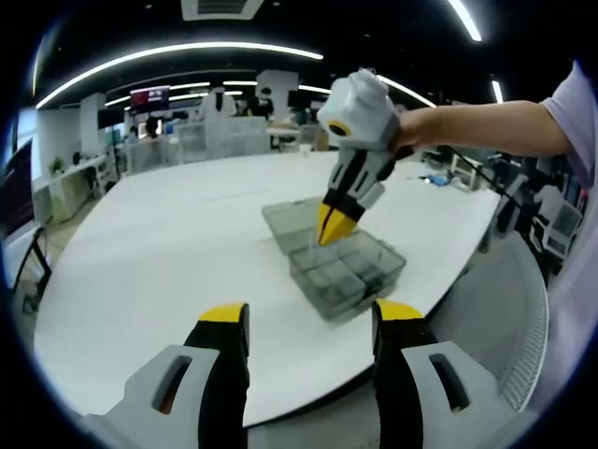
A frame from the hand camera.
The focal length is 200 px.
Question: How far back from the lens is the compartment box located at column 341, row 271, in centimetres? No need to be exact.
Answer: 33

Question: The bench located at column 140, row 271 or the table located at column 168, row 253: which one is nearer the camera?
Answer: bench

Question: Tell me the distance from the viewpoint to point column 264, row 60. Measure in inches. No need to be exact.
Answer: 157

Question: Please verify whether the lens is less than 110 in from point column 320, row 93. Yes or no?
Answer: no

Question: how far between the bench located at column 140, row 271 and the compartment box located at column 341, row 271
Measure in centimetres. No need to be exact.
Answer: 38

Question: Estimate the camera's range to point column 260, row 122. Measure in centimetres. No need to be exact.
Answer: 131

